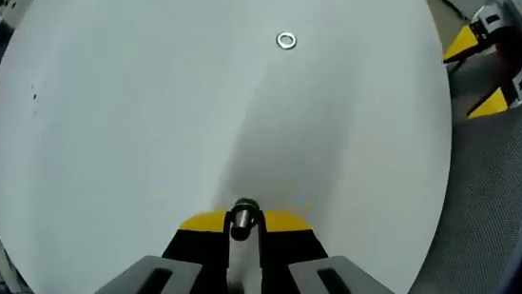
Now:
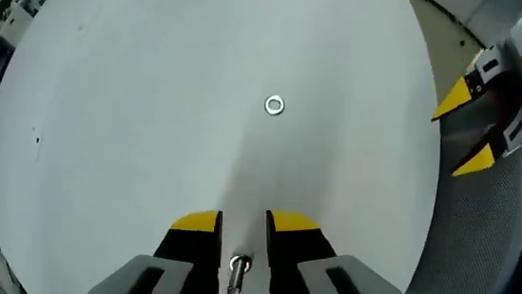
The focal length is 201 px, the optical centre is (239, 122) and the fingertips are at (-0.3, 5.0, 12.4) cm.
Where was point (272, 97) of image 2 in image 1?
[283, 33]
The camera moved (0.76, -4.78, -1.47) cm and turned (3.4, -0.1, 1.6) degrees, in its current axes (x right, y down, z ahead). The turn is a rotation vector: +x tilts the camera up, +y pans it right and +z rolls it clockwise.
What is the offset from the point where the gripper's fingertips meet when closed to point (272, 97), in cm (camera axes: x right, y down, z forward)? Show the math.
In image 1: (283, 33)
Lens distortion: too large to triangulate
Depth: about 19.2 cm
Right of the camera = (x - centre x) * depth / focal length = (272 - 239) * 19.2 / 201 = 3.2 cm
Down from the camera = (y - centre y) * depth / focal length = (97 - 122) * 19.2 / 201 = -2.4 cm
Offset = (right, down, depth) - fingertips = (3.2, -2.4, 19.2) - (-0.3, 5.0, 12.4) = (3.5, -7.4, 6.8) cm
Between the fingers? no
